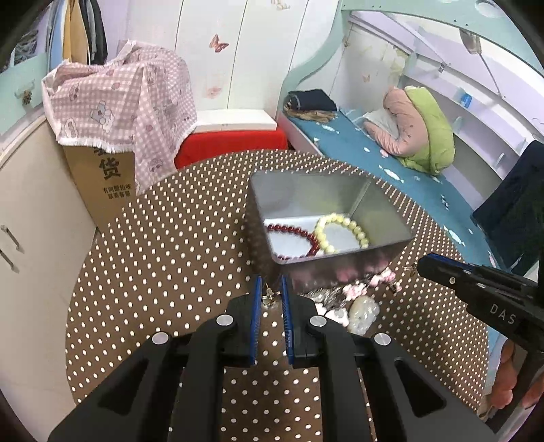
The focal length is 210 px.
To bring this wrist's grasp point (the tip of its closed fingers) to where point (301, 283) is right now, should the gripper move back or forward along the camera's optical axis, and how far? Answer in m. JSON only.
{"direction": "forward", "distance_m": 0.035}

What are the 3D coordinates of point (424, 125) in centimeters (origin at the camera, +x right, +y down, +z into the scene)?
(100.1, -67.9, 99.8)

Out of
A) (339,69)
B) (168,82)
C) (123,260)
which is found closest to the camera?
(123,260)

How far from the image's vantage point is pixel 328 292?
191mm

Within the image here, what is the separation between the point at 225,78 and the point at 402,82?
162.4 centimetres

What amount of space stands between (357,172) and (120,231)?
388 mm

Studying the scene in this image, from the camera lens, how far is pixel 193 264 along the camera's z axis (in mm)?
192

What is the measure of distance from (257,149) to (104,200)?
95.5 cm

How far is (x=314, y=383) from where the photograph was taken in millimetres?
137

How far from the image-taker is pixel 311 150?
1127 millimetres

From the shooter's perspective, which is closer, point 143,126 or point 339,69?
point 143,126

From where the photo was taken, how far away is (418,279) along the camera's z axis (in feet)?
0.731

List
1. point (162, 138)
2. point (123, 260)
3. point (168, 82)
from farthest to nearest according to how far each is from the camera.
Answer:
point (168, 82), point (162, 138), point (123, 260)

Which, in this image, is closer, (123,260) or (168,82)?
(123,260)

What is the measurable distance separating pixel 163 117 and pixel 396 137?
139.1 cm

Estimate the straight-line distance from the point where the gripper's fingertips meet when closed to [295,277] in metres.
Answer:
0.029

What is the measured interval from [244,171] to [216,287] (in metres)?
0.181

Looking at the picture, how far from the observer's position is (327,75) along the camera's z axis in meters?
1.293

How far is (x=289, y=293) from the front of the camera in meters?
0.100

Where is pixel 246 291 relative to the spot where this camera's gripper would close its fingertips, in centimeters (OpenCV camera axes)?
(-2.4, 2.3, 5.4)

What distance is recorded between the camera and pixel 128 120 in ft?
1.715

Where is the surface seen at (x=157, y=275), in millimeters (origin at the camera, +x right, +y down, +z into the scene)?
(-110, 45, 175)

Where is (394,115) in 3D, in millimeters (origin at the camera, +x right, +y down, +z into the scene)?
(874, -805, 1166)

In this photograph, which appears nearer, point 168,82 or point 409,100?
point 168,82

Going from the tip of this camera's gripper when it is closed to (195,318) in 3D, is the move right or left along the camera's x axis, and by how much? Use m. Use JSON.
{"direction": "left", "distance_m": 0.066}

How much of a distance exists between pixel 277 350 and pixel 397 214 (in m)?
0.173

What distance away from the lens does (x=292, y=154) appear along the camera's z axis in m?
0.356
